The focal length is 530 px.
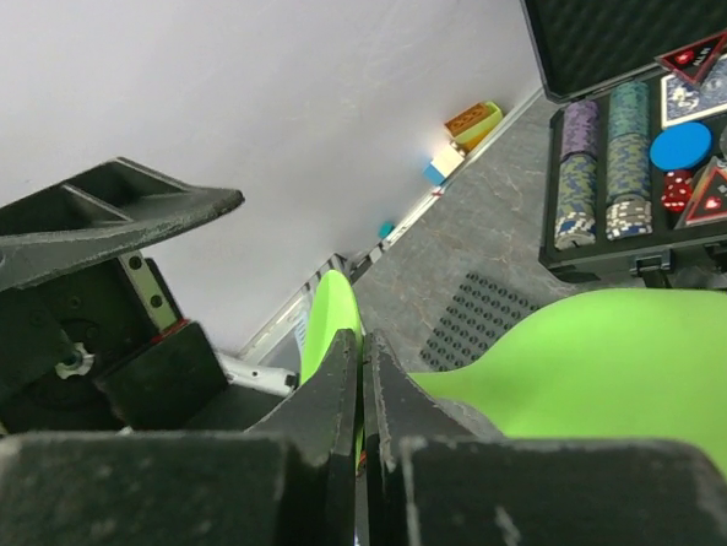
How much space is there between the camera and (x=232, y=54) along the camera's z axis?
0.648 m

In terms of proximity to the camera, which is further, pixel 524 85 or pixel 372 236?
pixel 372 236

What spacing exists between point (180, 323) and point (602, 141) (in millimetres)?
473

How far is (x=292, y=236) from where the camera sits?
85.5 cm

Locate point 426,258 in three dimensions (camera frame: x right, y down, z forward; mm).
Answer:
(88, -20, 745)

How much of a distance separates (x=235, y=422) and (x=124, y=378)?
5.1 centimetres

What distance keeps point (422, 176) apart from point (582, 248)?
38.2cm

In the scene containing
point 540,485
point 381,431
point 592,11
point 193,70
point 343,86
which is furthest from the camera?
point 343,86

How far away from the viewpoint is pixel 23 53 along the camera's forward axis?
1.920 ft

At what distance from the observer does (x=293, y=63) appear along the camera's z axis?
2.220ft

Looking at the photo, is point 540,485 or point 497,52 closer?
point 540,485

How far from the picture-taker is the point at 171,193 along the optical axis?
0.650ft

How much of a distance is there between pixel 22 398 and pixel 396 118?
2.134 feet

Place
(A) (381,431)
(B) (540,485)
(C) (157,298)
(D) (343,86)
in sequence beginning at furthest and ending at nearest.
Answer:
(D) (343,86) > (C) (157,298) > (A) (381,431) > (B) (540,485)

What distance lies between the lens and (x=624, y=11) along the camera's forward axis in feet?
1.830

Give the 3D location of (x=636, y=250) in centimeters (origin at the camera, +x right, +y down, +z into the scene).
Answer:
(24.5, -2.0, 47.0)

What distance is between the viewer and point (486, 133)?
78.5cm

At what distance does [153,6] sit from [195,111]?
127 millimetres

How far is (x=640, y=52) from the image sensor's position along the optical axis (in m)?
0.556

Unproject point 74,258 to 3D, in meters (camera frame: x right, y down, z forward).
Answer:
(-0.093, -0.005, 0.170)

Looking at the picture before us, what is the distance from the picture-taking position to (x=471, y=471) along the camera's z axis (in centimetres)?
3.3

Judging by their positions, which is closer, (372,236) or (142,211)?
(142,211)

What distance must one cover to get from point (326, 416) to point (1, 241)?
14.4 cm
